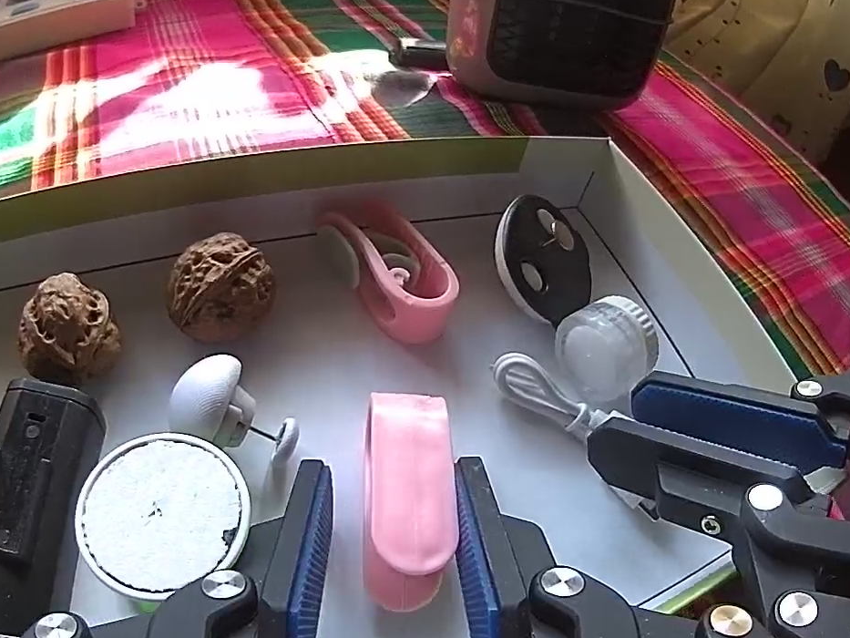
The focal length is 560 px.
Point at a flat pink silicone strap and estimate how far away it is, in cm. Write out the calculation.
Position in the image: (409, 488)
Edges: (364, 501), (455, 503)
Size in pixels = √((455 - 364)² + (503 - 501)²) = 91 px
Physical size ≈ 1.7 cm
Depth = focal length · physical size / size in pixels = 560 · 1.7 / 91 = 10.5 cm
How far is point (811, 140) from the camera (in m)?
0.66
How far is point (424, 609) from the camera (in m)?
0.12
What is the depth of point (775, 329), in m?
0.20
